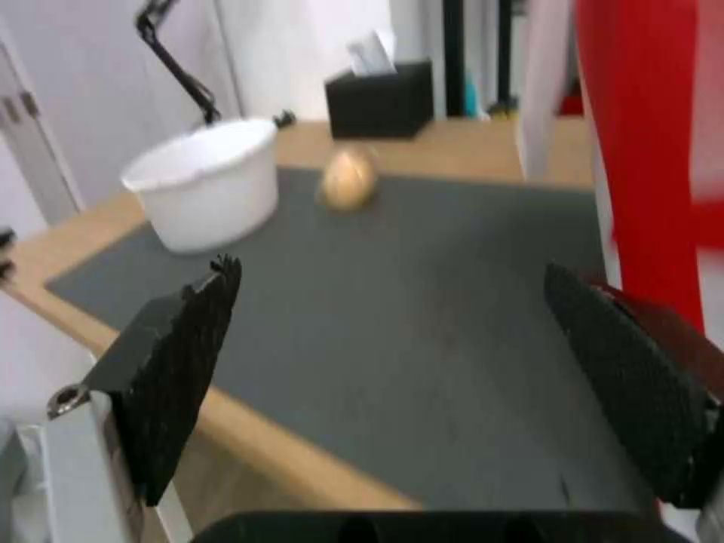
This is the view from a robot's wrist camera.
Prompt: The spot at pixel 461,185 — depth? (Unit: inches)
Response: Roughly 21.7 in.

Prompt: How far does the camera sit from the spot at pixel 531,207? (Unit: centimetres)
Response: That's 46.8 cm.

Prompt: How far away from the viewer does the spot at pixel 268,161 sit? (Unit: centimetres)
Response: Looks like 55.0 cm.

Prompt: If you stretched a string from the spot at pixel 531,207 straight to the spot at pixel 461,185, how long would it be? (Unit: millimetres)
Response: 113 mm or so.

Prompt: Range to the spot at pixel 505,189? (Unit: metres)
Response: I'd say 0.519 m.

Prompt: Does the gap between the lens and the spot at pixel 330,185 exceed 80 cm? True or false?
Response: False

